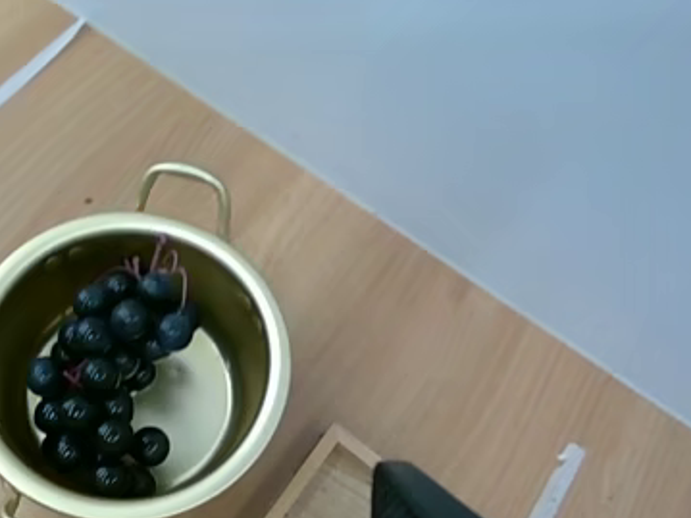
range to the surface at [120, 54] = 533 mm
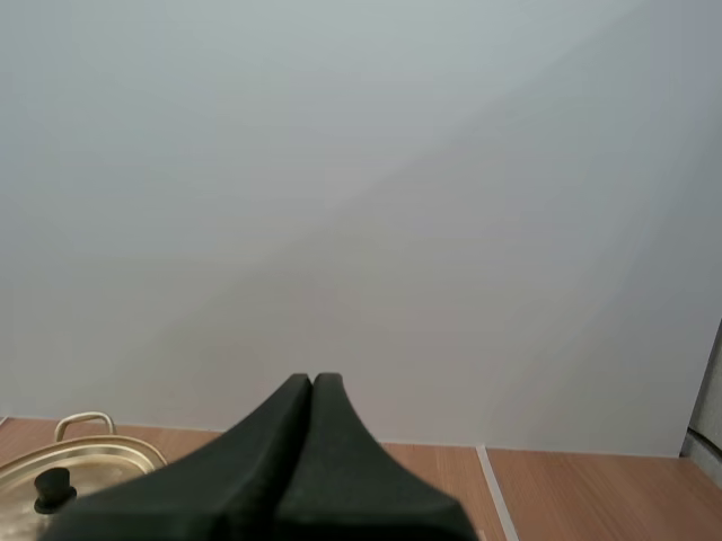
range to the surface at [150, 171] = 463 mm
